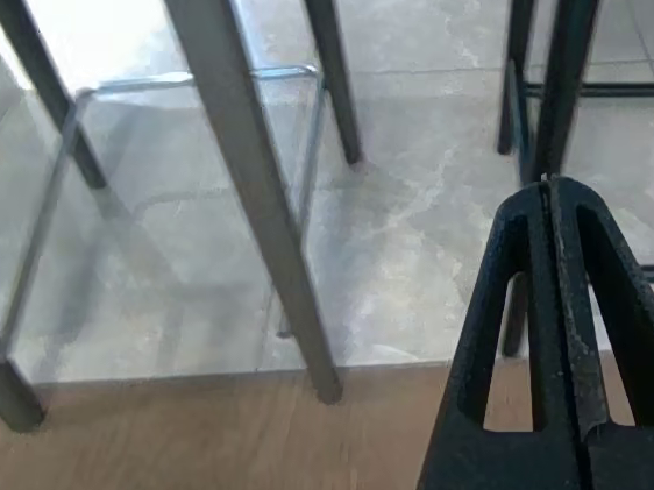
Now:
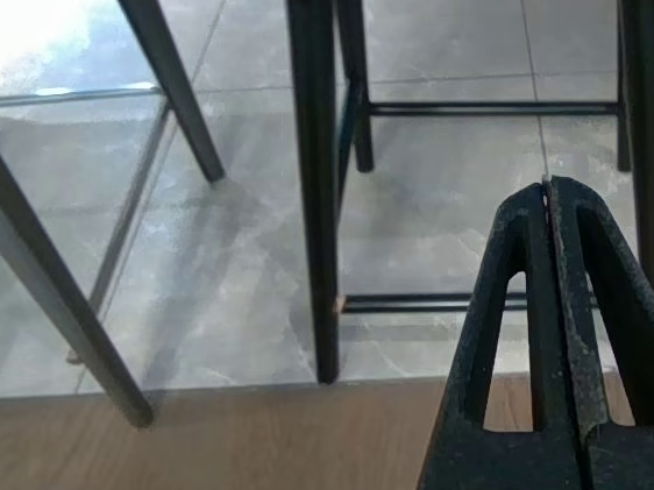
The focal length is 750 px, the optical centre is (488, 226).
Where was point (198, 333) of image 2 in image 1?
[368, 311]
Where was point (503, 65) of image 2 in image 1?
[618, 52]
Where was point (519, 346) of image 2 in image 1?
out of view
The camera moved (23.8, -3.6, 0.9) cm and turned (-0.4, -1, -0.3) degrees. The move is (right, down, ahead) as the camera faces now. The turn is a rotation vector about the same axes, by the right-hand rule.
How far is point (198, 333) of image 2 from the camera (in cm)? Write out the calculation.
Same point in image 1: (368, 311)
Lens distortion: small
Without the rotation = (368, 311) rotated by (0.4, 1, 0.3) degrees = (381, 305)
Parallax in x = 381 - 198 = 183 px
Pixels from centre = 381 - 488 = -107 px
Depth = (focal length × move right - pixels from centre × move ahead) / parallax = (750 × 23.8 - (-107) × 0.9) / 183 = (17850 - (-96.3)) / 183 = 17946.3 / 183 = 98.1 cm
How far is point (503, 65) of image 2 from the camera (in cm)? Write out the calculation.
Same point in image 1: (618, 52)
Lens distortion: small
Without the rotation = (618, 52) rotated by (0.4, 1, 0.3) degrees = (633, 47)
Parallax in x = 633 - 503 = 130 px
Pixels from centre = 633 - 488 = 145 px
Depth = (focal length × move right - pixels from centre × move ahead) / parallax = (750 × 23.8 - 145 × 0.9) / 130 = (17850 - 130.5) / 130 = 17719.5 / 130 = 136.3 cm
